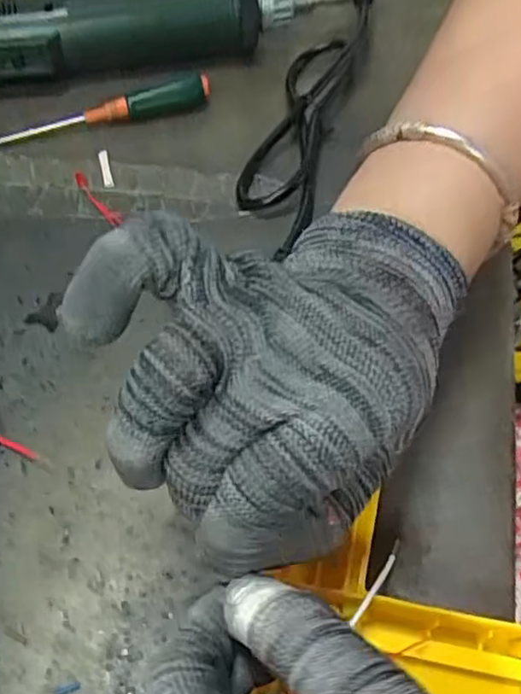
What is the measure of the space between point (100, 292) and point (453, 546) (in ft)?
0.61

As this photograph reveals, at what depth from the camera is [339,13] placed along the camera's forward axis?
1.598 feet

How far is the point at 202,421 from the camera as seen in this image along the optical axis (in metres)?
0.18

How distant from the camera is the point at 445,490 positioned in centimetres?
29.4

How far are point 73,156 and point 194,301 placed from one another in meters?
0.27

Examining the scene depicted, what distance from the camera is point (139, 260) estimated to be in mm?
182

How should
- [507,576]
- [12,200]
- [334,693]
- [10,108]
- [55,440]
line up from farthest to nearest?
[10,108] > [12,200] > [55,440] > [507,576] > [334,693]

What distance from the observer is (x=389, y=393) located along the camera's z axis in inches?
7.17

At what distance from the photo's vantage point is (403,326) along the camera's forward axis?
0.689 feet

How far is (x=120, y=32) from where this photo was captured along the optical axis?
0.45 m

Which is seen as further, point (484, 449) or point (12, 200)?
point (12, 200)

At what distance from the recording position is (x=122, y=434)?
0.17m

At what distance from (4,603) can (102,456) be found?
0.08 meters

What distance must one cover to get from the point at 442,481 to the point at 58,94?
0.34m

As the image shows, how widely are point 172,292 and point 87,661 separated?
15.3 centimetres

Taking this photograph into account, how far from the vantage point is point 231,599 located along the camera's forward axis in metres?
0.18

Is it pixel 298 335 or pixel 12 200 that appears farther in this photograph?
pixel 12 200

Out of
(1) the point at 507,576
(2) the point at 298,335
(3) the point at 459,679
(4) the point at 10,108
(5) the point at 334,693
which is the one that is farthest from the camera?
(4) the point at 10,108

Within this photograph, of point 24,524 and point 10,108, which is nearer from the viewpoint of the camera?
point 24,524

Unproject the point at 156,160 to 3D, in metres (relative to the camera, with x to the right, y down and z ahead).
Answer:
(-0.063, -0.103, 0.419)

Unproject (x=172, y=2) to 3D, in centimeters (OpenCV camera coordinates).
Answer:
(-5.5, -19.7, 45.0)

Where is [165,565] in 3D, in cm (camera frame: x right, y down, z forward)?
(-4.1, 9.4, 26.5)

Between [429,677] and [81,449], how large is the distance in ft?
0.59
